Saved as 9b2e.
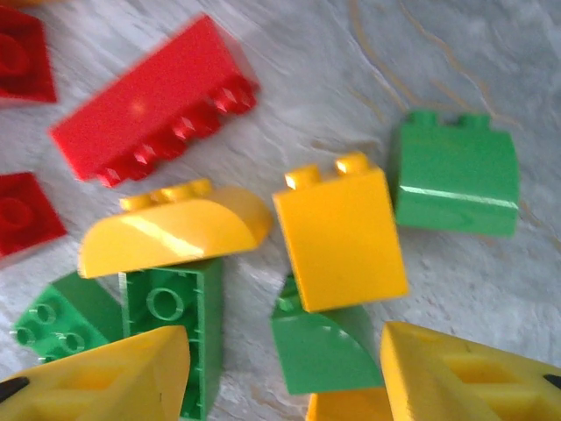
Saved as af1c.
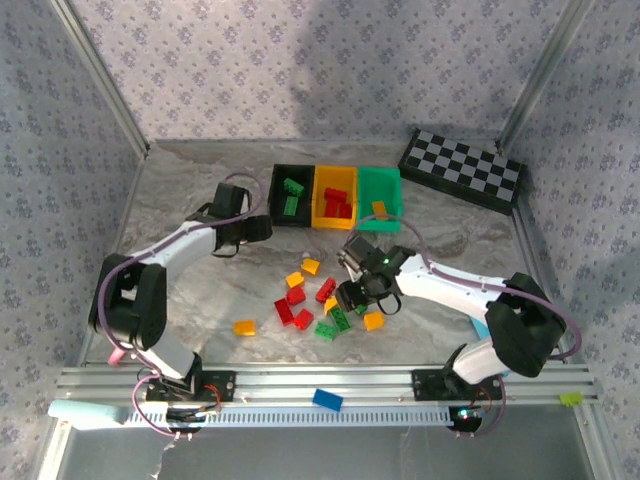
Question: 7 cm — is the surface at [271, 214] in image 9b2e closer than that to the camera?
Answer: no

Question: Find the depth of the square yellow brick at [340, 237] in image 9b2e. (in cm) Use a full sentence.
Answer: From where the picture was taken, the square yellow brick at [340, 237] in image 9b2e is about 10.1 cm away.

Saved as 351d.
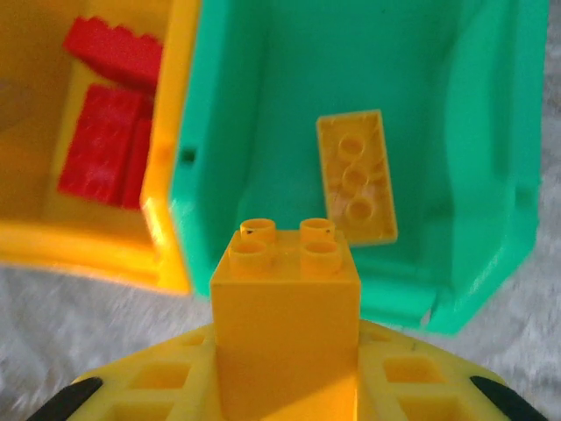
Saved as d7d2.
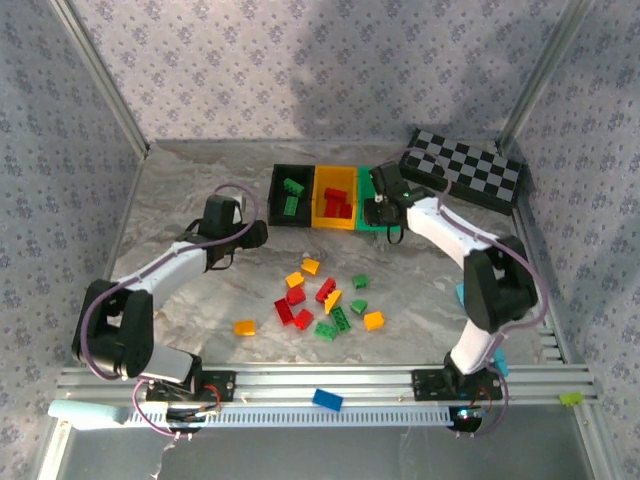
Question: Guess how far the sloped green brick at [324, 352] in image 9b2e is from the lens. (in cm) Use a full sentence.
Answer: The sloped green brick at [324, 352] in image 9b2e appears at a camera distance of 10.8 cm.

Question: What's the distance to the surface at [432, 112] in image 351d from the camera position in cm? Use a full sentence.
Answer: In camera coordinates, the surface at [432, 112] in image 351d has a depth of 18.7 cm.

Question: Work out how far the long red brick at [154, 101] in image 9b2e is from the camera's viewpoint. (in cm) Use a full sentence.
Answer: The depth at the long red brick at [154, 101] in image 9b2e is 10.1 cm.

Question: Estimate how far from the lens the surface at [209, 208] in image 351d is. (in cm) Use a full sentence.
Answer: The distance between the lens and the surface at [209, 208] in image 351d is 13.1 cm.

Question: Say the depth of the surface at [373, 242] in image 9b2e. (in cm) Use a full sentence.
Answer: Measured from the camera, the surface at [373, 242] in image 9b2e is 9.9 cm away.

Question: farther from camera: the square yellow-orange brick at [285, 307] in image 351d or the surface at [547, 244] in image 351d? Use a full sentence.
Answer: Comparing how far the square yellow-orange brick at [285, 307] in image 351d and the surface at [547, 244] in image 351d are from the camera, the farther is the surface at [547, 244] in image 351d.

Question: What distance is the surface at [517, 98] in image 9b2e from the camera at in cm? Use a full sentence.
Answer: The range from the camera to the surface at [517, 98] in image 9b2e is 11.2 cm.

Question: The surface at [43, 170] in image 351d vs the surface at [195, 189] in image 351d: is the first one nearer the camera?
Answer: no

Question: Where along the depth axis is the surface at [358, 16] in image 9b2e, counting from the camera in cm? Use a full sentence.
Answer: The surface at [358, 16] in image 9b2e is at a depth of 11.5 cm.

